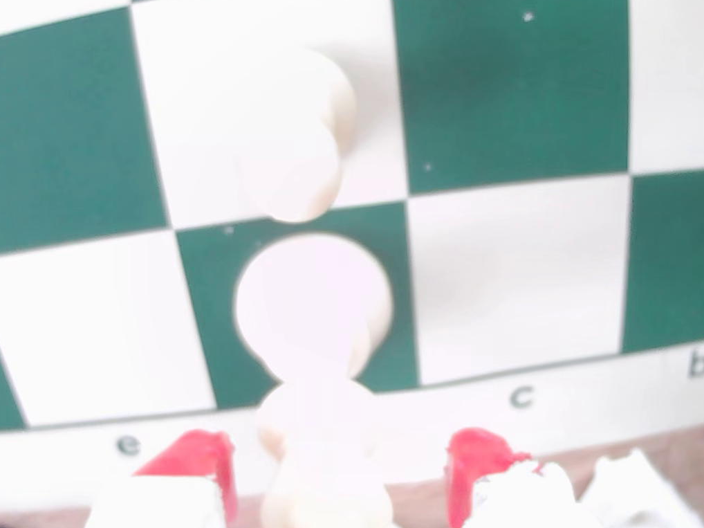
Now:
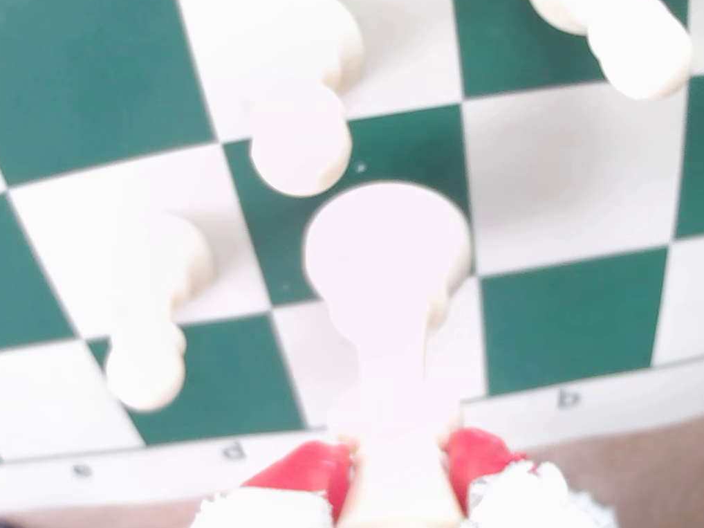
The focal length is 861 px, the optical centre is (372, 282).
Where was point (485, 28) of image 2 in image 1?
out of view
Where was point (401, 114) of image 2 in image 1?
out of view
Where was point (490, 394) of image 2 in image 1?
[625, 349]
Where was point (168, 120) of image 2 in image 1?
out of view
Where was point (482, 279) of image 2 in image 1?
[633, 180]
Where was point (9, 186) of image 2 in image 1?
[134, 2]
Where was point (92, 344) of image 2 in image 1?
[182, 238]
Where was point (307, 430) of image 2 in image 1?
[416, 392]
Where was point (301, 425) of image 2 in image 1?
[412, 382]
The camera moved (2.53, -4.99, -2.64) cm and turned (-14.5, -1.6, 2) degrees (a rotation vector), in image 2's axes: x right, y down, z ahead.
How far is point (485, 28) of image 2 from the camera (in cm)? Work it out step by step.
Same point in image 1: out of view, so can't triangulate
Depth ≈ 11.5 cm
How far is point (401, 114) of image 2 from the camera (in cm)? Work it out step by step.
Same point in image 1: out of view, so can't triangulate
Depth ≈ 12.4 cm
